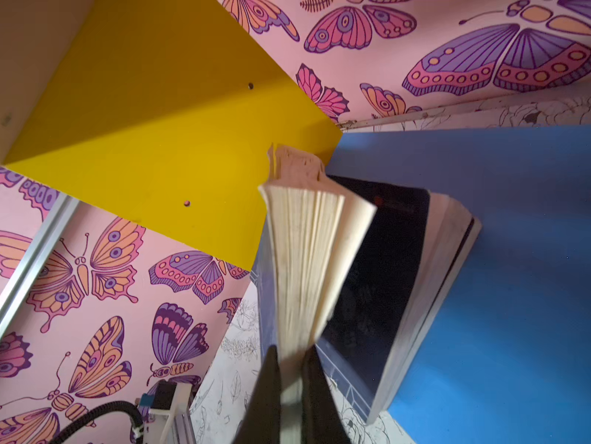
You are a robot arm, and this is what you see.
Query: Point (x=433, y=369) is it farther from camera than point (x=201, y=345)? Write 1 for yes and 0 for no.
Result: 0
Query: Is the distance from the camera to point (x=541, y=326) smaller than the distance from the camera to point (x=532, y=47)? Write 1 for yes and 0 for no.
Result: 1
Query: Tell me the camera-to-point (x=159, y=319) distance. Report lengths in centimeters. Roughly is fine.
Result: 58cm from the camera.
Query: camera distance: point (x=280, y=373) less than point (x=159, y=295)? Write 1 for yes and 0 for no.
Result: 1
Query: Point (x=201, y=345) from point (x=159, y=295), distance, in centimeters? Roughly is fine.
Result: 17cm or so.
